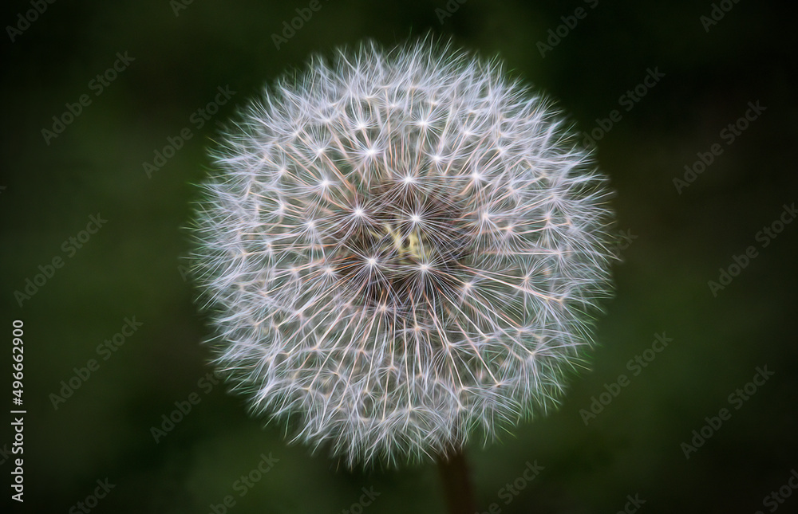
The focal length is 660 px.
Input: Compute the depth difference, point [163, 136] minus point [353, 418]. [metres]
Output: 0.027
Input: Depth check: which is nearer the camera, point [215, 45] or the fluffy sphere @ [401, 250]?
Output: fluffy sphere @ [401, 250]
Input: If I'm looking through this camera, how far away is point [120, 418] in metres?
Output: 0.095
Input: Estimate, in the real 3D scene, the distance from point [215, 45] to the fluffy sphere @ [401, 250]. [metres]
Output: 0.050
